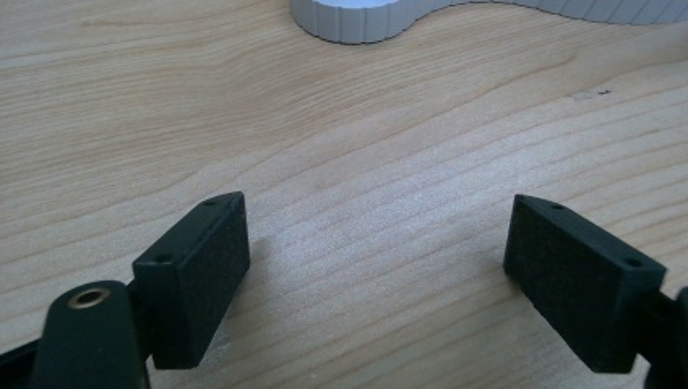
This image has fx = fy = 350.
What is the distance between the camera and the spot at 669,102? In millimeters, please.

177 mm or so.

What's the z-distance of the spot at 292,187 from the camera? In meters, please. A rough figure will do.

0.15 m.

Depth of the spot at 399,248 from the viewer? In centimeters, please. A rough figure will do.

Its depth is about 14 cm.

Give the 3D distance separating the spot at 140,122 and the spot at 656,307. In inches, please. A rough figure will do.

approx 7 in

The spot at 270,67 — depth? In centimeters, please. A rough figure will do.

Looks like 18 cm.

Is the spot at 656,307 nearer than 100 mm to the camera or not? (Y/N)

Y.

